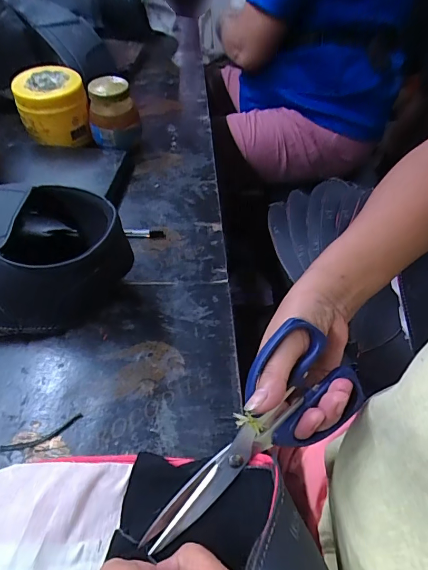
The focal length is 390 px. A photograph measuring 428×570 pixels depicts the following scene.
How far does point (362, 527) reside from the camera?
0.274 metres

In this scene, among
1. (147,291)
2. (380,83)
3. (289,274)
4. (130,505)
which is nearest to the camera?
(130,505)

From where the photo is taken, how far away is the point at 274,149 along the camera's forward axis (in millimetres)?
790

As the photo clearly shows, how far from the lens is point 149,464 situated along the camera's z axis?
28.3 cm

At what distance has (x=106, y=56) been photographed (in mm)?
636

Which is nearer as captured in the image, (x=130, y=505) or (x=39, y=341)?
(x=130, y=505)

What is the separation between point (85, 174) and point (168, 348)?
28.2cm

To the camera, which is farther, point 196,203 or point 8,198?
point 196,203

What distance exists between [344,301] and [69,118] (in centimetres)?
45.2

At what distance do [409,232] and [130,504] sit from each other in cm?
31.3

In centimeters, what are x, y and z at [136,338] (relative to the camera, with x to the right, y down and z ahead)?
(-7.6, 5.3, 38.5)

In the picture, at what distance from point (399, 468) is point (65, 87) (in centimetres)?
58.2

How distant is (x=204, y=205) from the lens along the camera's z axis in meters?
0.515

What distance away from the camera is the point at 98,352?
0.376 meters

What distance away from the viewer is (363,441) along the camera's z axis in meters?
0.300

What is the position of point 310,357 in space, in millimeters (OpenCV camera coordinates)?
(71, 54, 288)

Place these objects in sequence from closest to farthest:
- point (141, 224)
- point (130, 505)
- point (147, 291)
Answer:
point (130, 505), point (147, 291), point (141, 224)

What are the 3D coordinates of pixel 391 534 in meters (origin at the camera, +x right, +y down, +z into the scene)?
(0.113, 0.159, 0.248)

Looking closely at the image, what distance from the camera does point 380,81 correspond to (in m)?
0.753

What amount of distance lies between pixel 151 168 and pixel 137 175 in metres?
0.026

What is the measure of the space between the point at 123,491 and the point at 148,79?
0.754 m

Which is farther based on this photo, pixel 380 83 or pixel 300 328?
pixel 380 83

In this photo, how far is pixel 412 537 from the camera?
0.761ft
